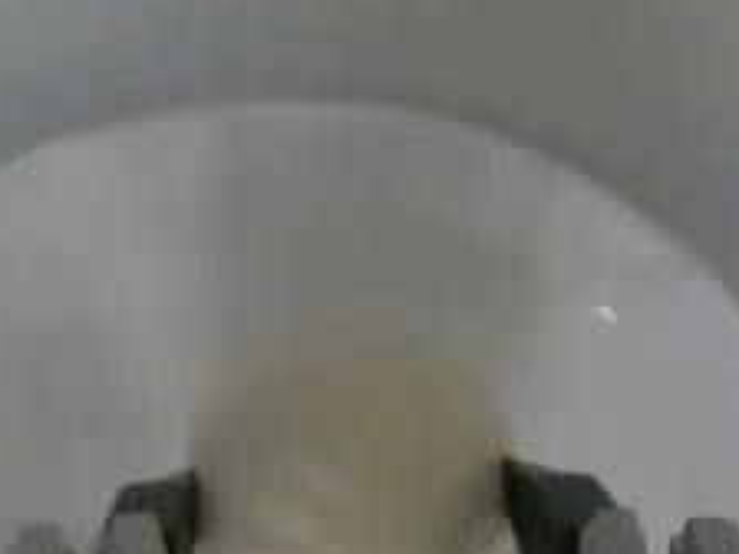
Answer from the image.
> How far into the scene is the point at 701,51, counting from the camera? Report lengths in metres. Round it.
0.30
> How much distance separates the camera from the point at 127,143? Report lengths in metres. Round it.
0.23
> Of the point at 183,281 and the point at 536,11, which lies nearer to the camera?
point at 183,281
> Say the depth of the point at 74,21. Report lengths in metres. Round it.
0.25
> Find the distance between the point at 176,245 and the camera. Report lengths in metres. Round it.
0.24
